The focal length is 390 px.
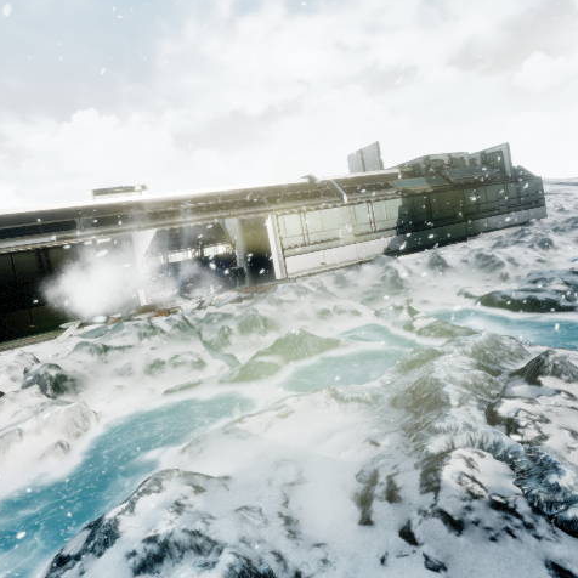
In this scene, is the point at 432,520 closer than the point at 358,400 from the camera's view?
Yes

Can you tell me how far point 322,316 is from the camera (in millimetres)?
11357

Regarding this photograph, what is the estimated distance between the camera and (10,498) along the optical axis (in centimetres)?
580

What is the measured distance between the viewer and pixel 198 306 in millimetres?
13797

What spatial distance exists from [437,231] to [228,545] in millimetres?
18726

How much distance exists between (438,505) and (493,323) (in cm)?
743

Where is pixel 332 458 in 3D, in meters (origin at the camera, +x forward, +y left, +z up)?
(4.93, -0.52, -2.05)

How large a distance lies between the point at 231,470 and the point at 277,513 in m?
1.29

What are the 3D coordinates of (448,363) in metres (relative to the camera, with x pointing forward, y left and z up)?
(6.17, -2.48, -1.14)

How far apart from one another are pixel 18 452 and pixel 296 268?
1149 centimetres

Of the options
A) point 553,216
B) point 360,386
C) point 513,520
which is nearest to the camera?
point 513,520

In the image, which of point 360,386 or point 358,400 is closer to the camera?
point 358,400

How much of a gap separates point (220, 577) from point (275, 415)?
3279 millimetres

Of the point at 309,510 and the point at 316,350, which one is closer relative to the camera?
the point at 309,510

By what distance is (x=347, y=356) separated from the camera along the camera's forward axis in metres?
9.01

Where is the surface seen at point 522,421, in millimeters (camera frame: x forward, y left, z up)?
(4330, -2517, -1416)

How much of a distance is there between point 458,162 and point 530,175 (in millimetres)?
4668

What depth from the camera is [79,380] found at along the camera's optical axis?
27.6 ft

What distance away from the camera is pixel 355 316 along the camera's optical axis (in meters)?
11.4

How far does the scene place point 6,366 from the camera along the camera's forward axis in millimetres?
8441

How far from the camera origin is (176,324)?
10502 millimetres

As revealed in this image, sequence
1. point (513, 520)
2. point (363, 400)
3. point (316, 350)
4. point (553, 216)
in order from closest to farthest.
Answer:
point (513, 520)
point (363, 400)
point (316, 350)
point (553, 216)

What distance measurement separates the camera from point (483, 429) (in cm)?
445
